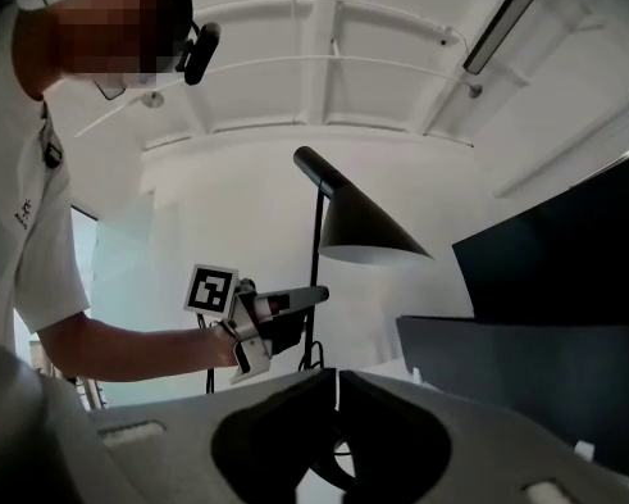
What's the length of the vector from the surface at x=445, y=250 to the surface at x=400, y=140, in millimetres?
About 1655 mm.

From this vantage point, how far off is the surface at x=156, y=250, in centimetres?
About 172.4 cm.

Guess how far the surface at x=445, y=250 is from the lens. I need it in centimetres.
About 182.5 cm.

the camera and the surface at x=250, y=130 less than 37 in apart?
No.

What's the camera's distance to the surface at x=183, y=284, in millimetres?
About 1621 mm.

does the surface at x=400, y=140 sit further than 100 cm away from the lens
Yes.

